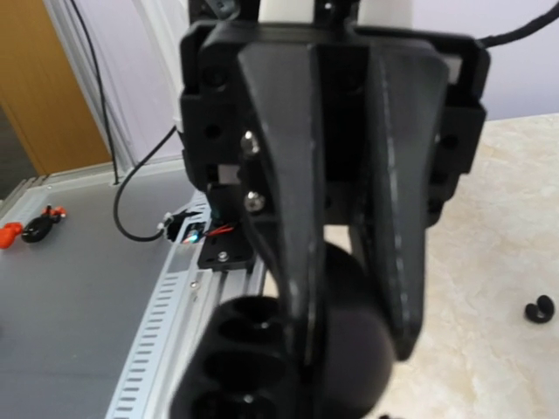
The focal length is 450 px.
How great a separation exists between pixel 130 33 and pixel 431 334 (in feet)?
2.023

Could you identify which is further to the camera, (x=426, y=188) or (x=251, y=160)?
(x=251, y=160)

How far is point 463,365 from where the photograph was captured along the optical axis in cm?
34.1

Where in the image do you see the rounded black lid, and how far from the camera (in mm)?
[348, 350], 70 mm

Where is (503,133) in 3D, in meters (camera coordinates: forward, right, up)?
(0.611, 0.338, 0.113)

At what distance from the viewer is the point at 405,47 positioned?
11.8cm

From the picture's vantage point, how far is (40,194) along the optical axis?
2.662 feet

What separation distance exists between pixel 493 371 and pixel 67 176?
0.815 meters

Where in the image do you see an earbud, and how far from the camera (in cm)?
(539, 310), 35.3 cm

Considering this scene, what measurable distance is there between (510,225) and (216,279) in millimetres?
335

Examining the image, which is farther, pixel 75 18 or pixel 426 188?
pixel 75 18

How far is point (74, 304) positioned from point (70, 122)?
3.439ft

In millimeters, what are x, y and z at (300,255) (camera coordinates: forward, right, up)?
(84, 5, -9)

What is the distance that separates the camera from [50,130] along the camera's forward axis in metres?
1.412

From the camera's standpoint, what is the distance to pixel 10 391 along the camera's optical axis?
0.423 metres

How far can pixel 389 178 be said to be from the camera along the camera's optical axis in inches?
3.67

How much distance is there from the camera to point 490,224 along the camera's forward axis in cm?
46.5

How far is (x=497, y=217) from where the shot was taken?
18.59 inches

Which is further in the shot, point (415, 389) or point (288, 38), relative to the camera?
point (415, 389)
